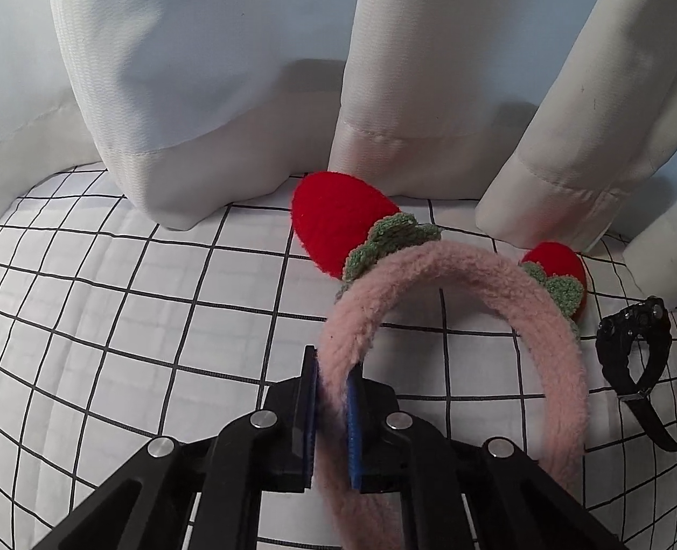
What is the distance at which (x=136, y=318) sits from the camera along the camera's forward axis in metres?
0.162

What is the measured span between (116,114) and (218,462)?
0.168 meters

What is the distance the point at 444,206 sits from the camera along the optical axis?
0.234m

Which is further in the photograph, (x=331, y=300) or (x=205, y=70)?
(x=331, y=300)

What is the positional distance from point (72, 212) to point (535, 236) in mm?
355

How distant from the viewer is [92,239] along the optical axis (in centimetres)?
18.7

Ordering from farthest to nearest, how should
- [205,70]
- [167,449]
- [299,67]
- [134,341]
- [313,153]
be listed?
[313,153] → [299,67] → [134,341] → [205,70] → [167,449]

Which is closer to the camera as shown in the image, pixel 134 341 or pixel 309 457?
pixel 309 457

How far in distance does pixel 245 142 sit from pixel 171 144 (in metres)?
0.049

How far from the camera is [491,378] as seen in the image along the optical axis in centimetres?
16.3

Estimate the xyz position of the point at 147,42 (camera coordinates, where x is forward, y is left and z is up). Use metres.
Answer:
(0.101, 0.084, 0.104)

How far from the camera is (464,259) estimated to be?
14.6cm

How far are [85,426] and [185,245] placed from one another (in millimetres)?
128

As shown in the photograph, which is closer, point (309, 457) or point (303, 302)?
point (309, 457)

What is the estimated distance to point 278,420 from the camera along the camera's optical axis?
7.9 cm

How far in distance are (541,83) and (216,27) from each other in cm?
19.0

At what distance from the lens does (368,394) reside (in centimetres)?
9.4

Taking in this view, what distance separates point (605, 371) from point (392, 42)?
0.232 m

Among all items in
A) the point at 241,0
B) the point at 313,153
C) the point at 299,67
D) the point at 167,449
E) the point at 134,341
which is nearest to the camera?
the point at 167,449

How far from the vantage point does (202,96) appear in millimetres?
143

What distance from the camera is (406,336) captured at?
174mm

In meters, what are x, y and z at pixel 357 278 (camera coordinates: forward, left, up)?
(0.128, -0.008, -0.001)

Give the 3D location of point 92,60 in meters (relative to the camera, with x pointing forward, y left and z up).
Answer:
(0.100, 0.118, 0.105)
